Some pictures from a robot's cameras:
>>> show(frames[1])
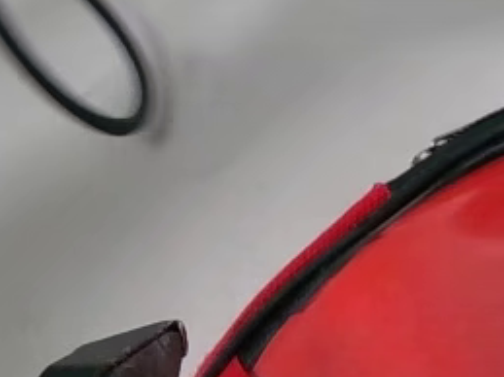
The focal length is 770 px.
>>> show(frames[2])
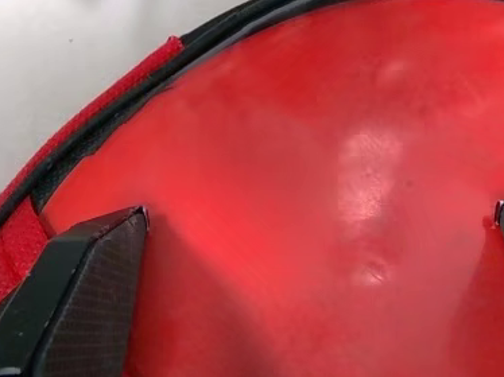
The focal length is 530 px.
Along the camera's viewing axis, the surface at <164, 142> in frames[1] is 0.263 meters out.
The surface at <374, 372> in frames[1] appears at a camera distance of 0.154 meters.
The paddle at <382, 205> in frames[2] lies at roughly 0.103 meters from the camera.
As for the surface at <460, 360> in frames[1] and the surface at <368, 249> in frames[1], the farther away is the surface at <368, 249> in frames[1].
